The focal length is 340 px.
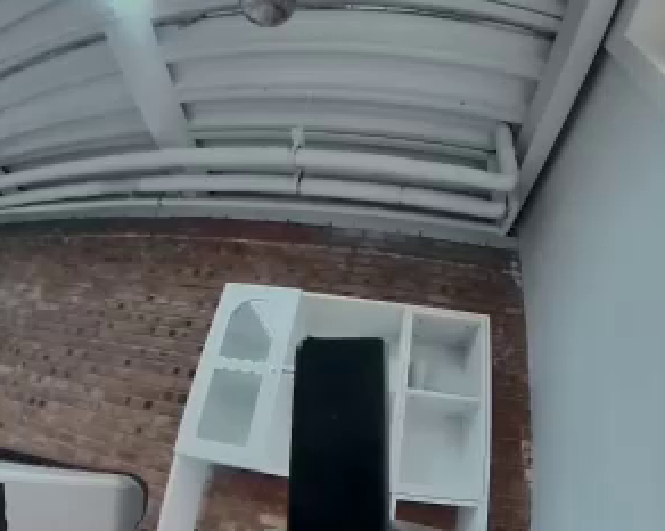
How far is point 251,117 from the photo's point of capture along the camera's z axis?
6.167ft

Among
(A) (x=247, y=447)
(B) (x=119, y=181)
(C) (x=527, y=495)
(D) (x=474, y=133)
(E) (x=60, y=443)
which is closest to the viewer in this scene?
(A) (x=247, y=447)

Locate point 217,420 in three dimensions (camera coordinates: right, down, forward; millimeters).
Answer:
(-381, 485, 1010)

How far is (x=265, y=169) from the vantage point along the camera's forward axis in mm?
1776

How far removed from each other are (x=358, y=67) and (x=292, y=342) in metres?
1.31

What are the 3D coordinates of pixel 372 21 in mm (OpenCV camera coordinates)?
(154, -1076, 1410)

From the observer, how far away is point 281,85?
172.2 cm

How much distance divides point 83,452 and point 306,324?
120.2cm

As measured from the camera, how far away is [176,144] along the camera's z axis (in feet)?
6.26

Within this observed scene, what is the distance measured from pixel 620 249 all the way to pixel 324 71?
1.48 meters

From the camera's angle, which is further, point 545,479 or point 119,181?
point 119,181

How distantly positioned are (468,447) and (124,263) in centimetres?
199.6

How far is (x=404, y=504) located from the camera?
3.458 ft

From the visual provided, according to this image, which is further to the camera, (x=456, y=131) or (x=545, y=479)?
(x=456, y=131)

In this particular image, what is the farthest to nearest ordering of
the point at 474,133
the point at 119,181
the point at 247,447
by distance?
the point at 119,181 > the point at 474,133 > the point at 247,447

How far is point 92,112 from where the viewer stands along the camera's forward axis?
1.91 meters

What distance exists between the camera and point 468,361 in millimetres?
1254

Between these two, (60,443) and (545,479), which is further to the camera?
(60,443)

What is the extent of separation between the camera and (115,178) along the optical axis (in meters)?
1.94

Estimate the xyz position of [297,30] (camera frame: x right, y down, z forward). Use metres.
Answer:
(-0.170, -1.076, 1.491)

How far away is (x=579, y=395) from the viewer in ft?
3.12

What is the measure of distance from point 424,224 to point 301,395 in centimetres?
184.3

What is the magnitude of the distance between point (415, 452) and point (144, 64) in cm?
214.3
